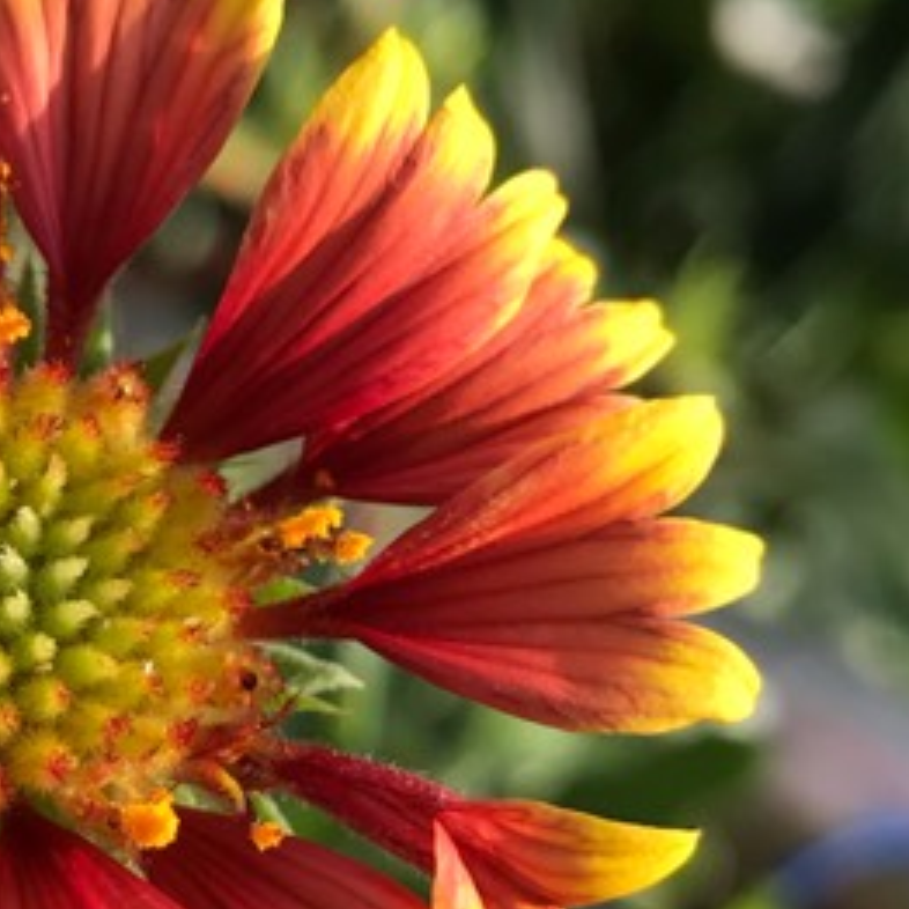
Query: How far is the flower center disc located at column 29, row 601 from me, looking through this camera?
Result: 17.5 cm.
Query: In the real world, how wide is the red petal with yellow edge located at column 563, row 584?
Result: 1.3 cm.
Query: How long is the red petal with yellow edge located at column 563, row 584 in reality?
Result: 2.3 cm.
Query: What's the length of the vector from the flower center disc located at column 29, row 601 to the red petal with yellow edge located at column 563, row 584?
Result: 2.9 cm.
